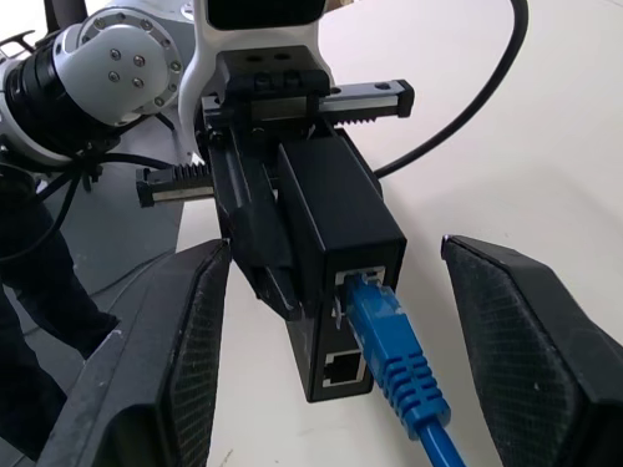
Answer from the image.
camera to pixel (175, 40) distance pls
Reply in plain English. Pixel (175, 40) sits about 8.5 inches away.
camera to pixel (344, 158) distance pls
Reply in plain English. Pixel (344, 158) sits about 5.0 inches away.
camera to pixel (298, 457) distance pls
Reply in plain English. Pixel (298, 457) sits about 8.0 inches away.
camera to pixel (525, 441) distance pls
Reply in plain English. Pixel (525, 441) sits about 2.9 inches away.
